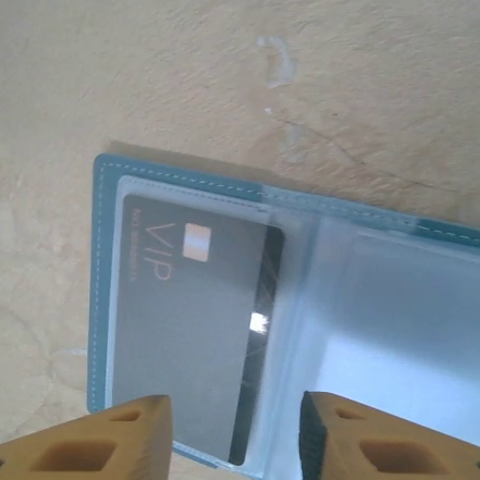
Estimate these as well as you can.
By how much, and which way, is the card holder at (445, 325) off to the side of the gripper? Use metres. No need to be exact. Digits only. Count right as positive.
0.05
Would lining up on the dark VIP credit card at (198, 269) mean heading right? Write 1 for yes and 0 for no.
0
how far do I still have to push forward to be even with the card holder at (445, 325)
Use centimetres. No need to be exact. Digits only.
2
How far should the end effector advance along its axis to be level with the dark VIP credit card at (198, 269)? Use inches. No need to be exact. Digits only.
2
